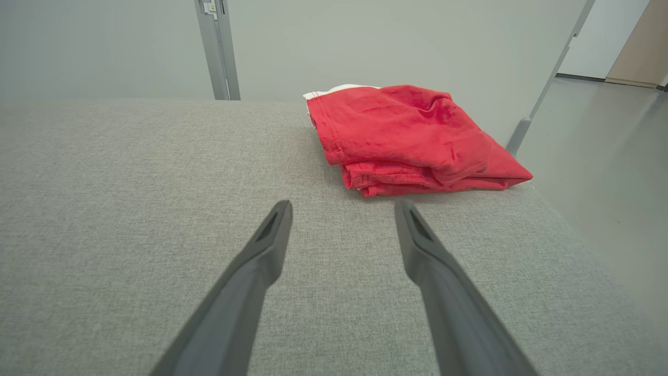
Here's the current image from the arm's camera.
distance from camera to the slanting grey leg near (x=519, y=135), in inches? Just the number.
35.5
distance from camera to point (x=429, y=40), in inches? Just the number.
27.4
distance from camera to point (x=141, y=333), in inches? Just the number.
6.1
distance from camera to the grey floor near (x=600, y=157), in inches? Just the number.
58.6
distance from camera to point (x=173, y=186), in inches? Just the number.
9.6
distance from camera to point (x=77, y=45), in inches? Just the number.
24.8
